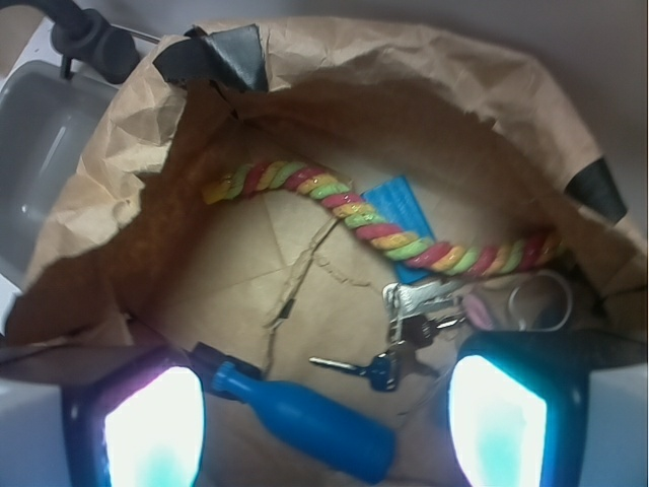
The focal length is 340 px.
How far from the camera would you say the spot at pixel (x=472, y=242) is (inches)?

Somewhere near 8.1 in.

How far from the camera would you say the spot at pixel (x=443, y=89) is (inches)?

Somewhere near 5.0 in.

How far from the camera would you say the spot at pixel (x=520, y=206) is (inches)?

Somewhere near 7.6 in.

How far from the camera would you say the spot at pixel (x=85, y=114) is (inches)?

Somewhere near 12.2 in.

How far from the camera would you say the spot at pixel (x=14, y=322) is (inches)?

Somewhere near 4.0 in.

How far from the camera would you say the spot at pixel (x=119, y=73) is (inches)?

Somewhere near 10.3 in.

